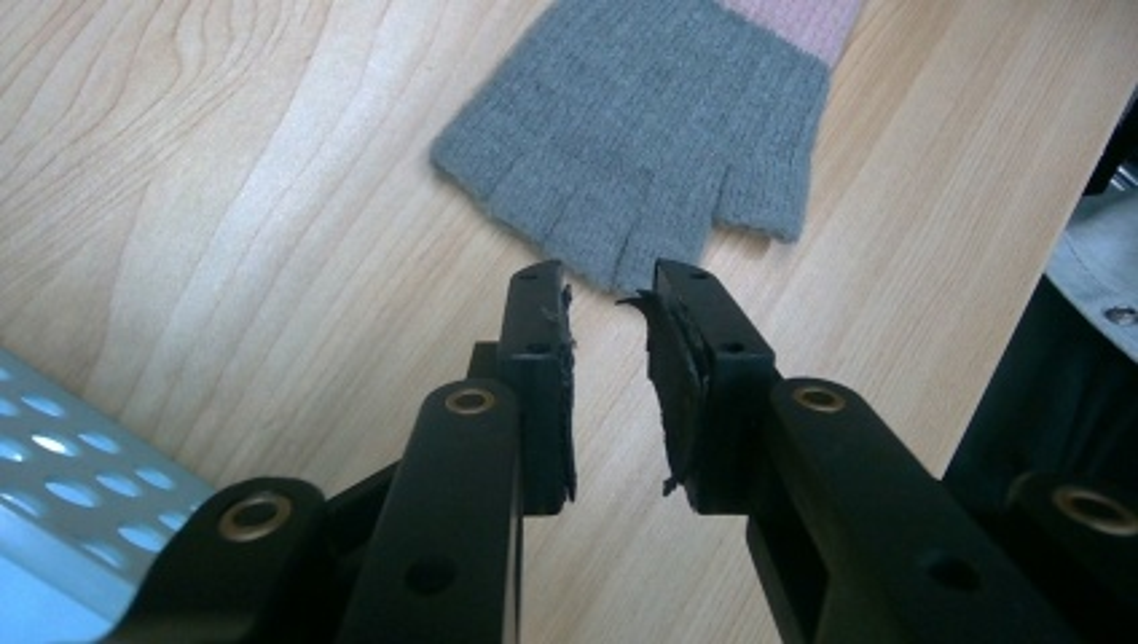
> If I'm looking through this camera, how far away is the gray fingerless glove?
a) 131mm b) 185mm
b) 185mm
